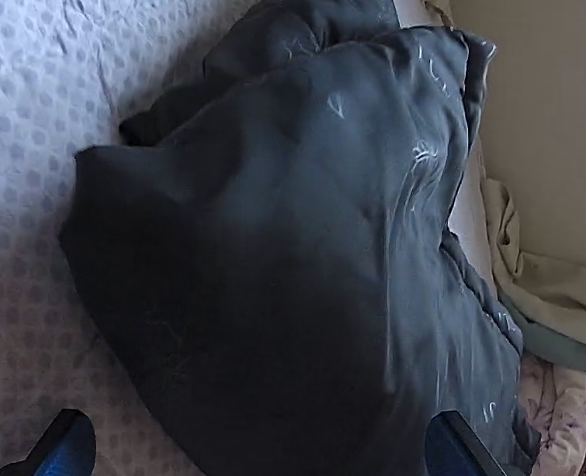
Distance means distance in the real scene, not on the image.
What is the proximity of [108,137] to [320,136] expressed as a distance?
64 mm

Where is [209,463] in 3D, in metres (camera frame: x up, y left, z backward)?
(-0.063, 0.023, -0.120)

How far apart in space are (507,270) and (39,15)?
958mm

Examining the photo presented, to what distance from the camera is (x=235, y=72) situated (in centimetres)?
15.2

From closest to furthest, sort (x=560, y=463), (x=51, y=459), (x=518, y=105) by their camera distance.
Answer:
(x=51, y=459)
(x=560, y=463)
(x=518, y=105)

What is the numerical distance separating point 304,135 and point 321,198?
0.054 feet

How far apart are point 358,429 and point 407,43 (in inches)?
5.40

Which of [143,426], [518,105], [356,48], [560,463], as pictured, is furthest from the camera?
[518,105]

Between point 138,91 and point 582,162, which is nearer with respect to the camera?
point 138,91

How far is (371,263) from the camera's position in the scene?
0.115 m

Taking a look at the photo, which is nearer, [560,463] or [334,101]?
[334,101]

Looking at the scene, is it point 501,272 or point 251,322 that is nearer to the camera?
point 251,322

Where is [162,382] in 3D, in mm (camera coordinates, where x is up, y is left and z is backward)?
(-34, 31, -106)

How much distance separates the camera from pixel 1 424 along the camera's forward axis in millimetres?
88

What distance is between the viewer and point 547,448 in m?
0.719

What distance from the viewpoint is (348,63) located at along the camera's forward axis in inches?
5.46

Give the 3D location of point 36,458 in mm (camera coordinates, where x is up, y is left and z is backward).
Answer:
(-44, 52, -79)

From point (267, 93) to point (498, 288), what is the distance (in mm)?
878

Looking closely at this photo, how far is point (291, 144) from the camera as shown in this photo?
4.34 inches

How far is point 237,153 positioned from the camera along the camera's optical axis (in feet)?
0.335

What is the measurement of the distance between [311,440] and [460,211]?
0.564 meters

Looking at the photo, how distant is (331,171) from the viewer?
0.115 metres

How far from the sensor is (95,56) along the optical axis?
0.429 feet
